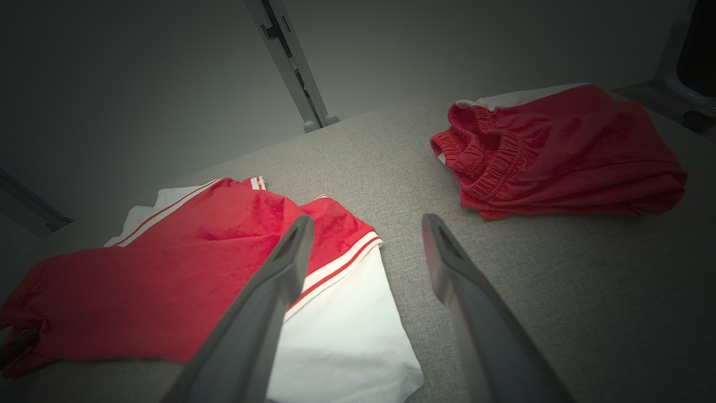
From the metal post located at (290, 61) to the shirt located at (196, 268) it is 25.1 inches.
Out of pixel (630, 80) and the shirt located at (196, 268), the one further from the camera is pixel (630, 80).
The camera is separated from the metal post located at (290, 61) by 28.5 inches.
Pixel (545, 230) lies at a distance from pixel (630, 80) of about 38.1 inches.
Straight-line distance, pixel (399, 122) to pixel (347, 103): 17.9 inches.
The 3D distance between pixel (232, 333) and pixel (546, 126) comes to 11.2 inches.
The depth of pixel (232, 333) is 2.4 inches.
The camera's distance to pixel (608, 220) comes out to 7.9 inches.
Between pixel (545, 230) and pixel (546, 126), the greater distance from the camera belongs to pixel (546, 126).
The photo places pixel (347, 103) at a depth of 31.6 inches.
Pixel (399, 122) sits 15.4 inches from the camera.
